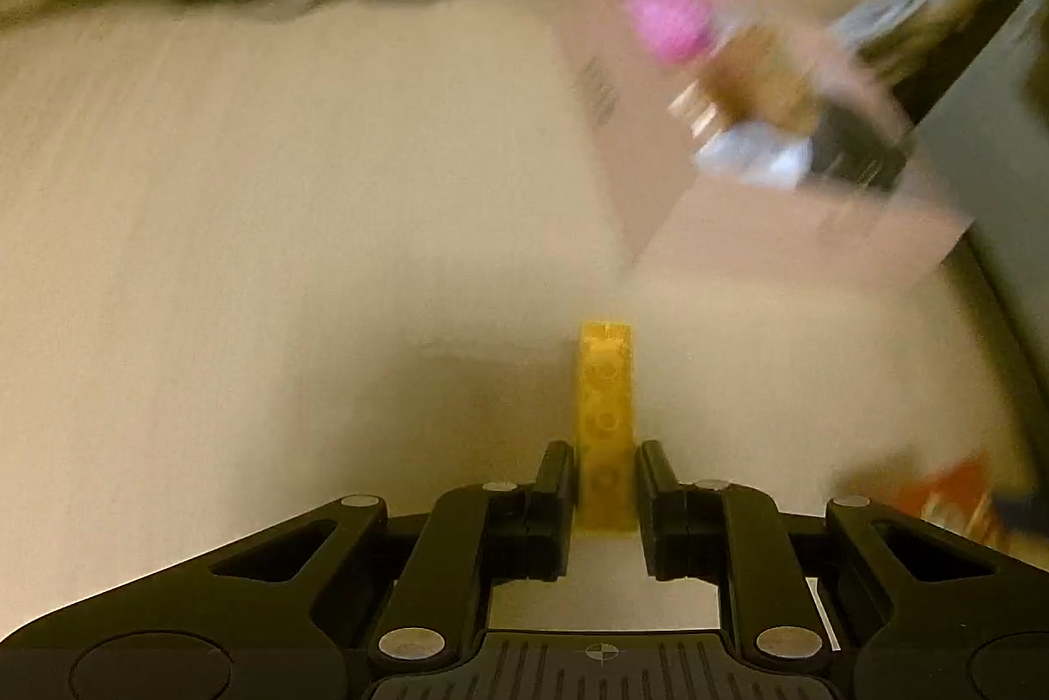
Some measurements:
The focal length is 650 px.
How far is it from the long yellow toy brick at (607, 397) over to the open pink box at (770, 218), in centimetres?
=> Approximately 14.3 centimeters
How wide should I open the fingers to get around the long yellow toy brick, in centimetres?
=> Approximately 1.5 centimeters
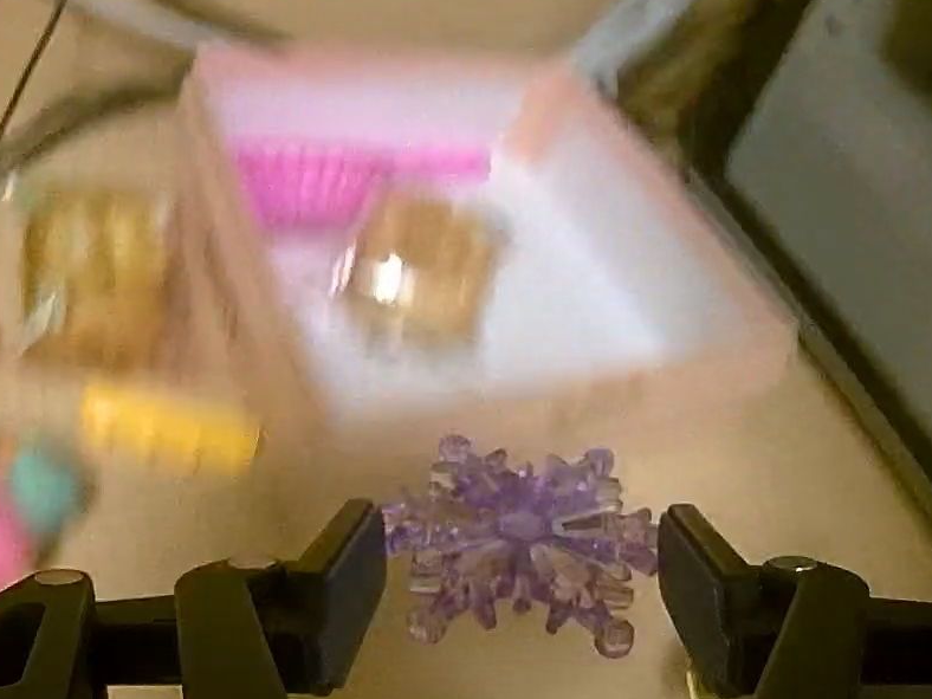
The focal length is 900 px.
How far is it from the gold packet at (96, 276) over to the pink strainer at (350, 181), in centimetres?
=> Approximately 11.8 centimeters
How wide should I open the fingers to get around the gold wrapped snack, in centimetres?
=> Approximately 5.8 centimeters
